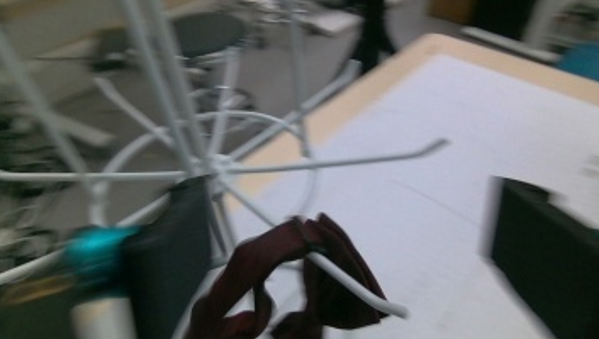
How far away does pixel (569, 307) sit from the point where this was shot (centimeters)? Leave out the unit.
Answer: 7
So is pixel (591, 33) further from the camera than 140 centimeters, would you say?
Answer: Yep.
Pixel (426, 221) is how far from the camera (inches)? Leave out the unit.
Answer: 16
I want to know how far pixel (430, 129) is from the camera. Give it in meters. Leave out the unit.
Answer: 0.50
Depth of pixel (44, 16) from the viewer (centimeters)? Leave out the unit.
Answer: 145
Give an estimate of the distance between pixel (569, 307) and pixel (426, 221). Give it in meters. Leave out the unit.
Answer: 0.34
